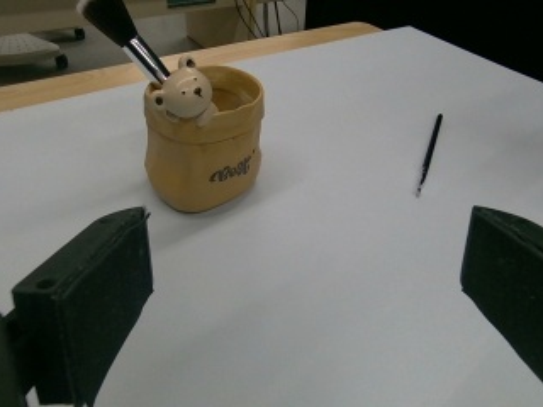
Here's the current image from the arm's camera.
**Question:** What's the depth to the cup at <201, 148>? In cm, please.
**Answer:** That's 22.8 centimeters.

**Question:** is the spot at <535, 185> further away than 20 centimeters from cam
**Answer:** Yes

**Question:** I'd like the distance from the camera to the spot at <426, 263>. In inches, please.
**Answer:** Approximately 9.9 inches.

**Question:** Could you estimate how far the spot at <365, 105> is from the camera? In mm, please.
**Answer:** That's 407 millimeters.

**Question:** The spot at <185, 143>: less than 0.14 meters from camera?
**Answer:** No

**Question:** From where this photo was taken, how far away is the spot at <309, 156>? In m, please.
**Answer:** Roughly 0.329 meters from the viewpoint.

